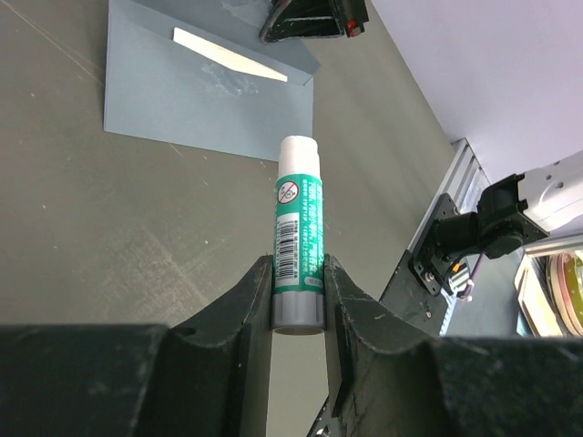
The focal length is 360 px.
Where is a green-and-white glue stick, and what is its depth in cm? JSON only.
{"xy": [298, 314], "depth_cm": 11.6}
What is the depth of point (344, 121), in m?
0.484
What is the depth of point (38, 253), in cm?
22.4
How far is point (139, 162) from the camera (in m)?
0.282
